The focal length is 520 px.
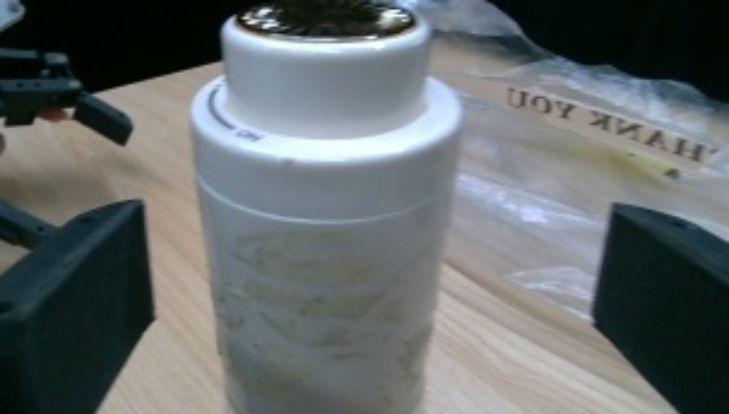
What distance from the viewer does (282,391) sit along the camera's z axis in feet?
0.303

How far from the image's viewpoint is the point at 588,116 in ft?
1.388

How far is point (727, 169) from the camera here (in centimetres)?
21.5

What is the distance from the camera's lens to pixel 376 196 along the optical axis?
7.2cm

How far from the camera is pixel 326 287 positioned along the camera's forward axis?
0.078m

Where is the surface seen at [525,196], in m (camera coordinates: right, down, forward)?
(0.082, -0.006, 0.274)

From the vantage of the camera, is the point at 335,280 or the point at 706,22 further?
the point at 706,22

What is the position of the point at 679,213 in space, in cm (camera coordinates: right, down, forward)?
(14.1, 0.2, 24.5)

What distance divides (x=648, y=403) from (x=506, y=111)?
0.887 ft

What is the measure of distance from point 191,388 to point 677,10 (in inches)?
83.95

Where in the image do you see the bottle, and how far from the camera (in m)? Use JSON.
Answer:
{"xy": [328, 225], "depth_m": 0.072}

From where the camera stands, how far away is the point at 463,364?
0.250 metres

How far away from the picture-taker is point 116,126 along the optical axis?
0.335m

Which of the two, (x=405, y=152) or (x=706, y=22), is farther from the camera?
(x=706, y=22)

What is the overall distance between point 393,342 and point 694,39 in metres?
2.179

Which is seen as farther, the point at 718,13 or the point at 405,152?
the point at 718,13

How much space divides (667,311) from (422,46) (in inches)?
2.22

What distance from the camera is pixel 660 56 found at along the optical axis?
6.439 feet
